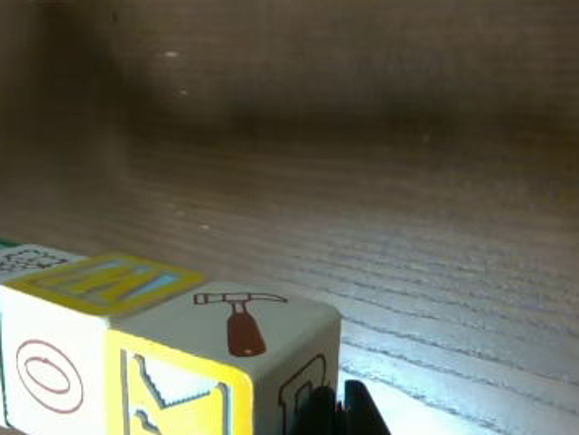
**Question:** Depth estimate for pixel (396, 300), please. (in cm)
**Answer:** approximately 19 cm

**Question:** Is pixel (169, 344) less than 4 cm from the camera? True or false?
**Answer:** false

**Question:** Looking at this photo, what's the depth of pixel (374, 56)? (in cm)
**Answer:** approximately 19 cm

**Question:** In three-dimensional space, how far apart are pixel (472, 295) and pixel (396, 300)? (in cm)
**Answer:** approximately 3 cm

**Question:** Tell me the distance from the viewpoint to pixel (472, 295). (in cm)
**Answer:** approximately 18 cm

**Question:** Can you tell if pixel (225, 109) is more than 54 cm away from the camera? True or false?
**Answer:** false

